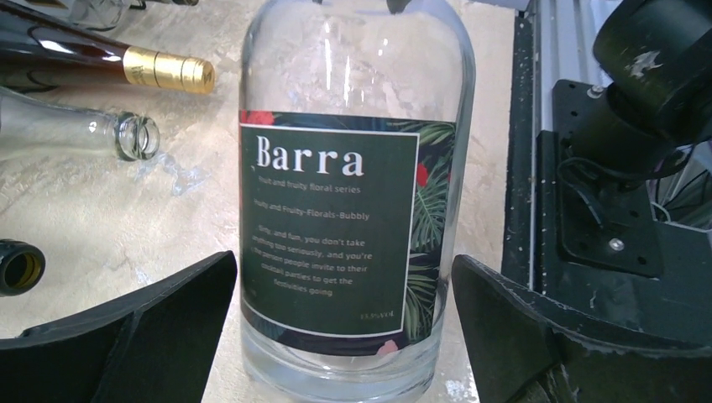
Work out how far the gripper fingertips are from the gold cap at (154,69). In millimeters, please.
Right now, the gold cap at (154,69) is 247 millimeters from the gripper tips.
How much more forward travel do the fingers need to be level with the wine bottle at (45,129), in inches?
For the fingertips to be even with the wine bottle at (45,129), the arm must advance 4.2 inches.
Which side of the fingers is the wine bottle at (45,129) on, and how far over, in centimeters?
The lateral shift required before the jaws line up with the wine bottle at (45,129) is 19.4 centimeters left.
